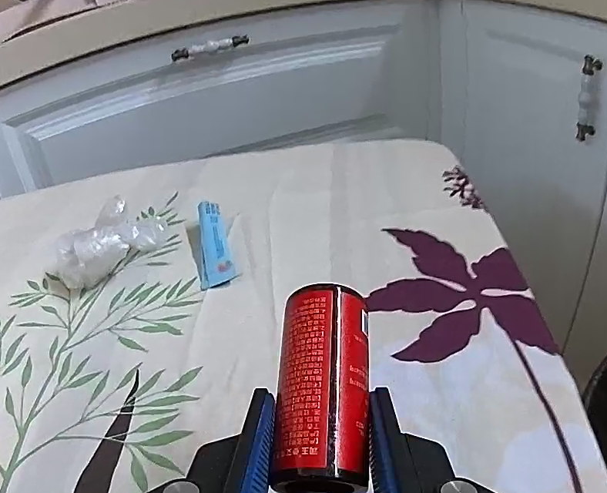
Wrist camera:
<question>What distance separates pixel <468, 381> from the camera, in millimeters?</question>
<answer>198 millimeters</answer>
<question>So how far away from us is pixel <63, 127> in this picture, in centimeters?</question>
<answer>65.4 centimeters</answer>
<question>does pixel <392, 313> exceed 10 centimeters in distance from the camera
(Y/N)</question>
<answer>Y</answer>
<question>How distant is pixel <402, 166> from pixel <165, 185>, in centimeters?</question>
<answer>21.4 centimeters</answer>
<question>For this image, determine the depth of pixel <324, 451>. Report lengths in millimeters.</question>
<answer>97 millimeters</answer>
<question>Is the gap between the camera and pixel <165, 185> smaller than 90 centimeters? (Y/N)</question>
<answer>Y</answer>
